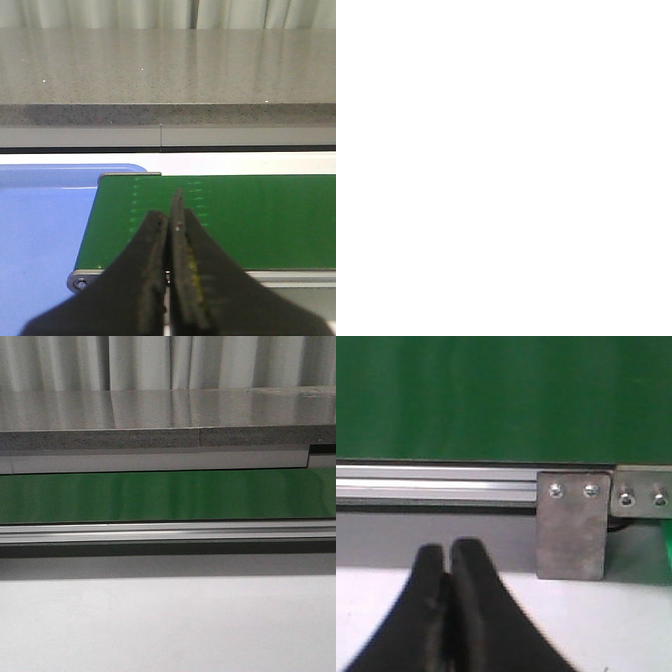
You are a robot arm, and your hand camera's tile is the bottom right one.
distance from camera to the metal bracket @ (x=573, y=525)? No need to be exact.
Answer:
30 cm
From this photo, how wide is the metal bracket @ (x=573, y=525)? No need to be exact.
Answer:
3 cm
